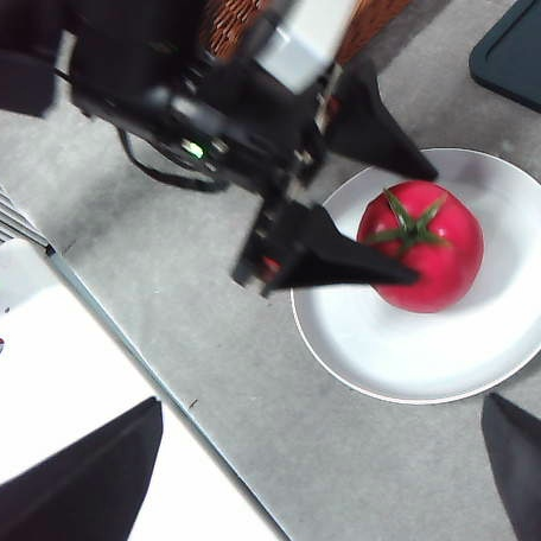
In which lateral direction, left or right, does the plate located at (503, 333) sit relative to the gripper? right
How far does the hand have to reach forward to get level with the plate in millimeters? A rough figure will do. around 196 millimeters
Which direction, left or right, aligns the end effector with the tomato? right
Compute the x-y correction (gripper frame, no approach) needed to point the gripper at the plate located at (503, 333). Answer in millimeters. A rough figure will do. 112 millimeters to the right, then 78 millimeters down
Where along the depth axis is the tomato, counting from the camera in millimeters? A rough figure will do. around 297 millimeters
